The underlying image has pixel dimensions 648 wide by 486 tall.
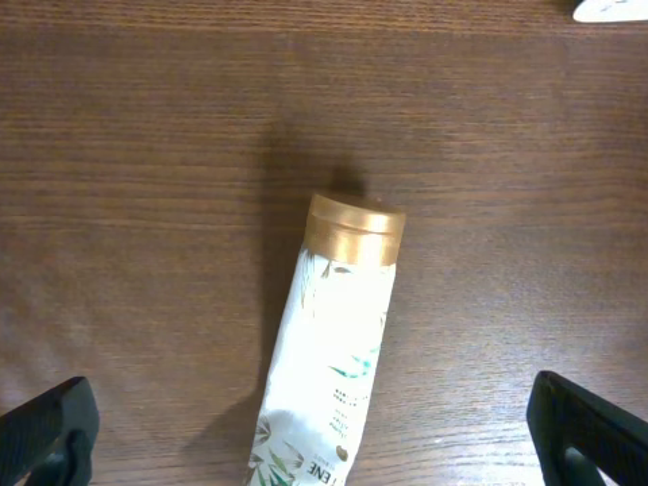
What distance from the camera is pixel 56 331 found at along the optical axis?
243 millimetres

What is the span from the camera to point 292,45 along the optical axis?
0.743 ft

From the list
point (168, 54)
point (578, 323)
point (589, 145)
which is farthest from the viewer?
point (578, 323)

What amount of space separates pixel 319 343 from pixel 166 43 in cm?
17.0

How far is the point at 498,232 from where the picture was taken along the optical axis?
0.255 meters

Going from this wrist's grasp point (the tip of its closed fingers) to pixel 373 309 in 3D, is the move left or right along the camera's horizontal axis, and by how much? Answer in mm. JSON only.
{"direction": "right", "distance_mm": 26}

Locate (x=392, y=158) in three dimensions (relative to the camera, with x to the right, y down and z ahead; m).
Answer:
(0.037, -0.046, 0.242)

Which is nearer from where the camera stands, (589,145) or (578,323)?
(589,145)

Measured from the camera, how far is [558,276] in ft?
0.865

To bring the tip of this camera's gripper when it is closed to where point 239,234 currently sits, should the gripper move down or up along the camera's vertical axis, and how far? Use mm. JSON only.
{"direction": "up", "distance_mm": 39}

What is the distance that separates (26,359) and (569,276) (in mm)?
321

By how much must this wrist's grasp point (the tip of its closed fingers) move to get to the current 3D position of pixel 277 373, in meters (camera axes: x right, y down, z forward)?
(-0.024, 0.040, 0.152)

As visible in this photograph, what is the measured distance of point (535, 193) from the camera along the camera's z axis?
253 mm

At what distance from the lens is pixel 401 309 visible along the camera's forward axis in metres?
0.259

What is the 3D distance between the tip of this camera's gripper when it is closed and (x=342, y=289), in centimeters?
11.1

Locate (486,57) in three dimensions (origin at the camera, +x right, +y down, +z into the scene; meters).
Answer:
(0.087, -0.100, 0.236)

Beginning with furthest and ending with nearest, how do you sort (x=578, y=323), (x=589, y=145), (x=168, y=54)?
(x=578, y=323)
(x=589, y=145)
(x=168, y=54)

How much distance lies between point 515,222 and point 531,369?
95mm

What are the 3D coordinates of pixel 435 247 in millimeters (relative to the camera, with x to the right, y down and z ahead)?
(64, 3, 254)

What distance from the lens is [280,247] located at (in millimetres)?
246

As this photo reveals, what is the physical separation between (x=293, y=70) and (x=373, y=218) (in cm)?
9.3

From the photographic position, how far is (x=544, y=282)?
264 mm

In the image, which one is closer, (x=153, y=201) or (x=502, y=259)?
(x=153, y=201)

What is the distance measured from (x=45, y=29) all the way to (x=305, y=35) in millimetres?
130

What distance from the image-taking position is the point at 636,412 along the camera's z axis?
287 millimetres

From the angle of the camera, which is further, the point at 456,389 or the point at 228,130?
the point at 456,389

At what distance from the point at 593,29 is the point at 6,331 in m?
0.365
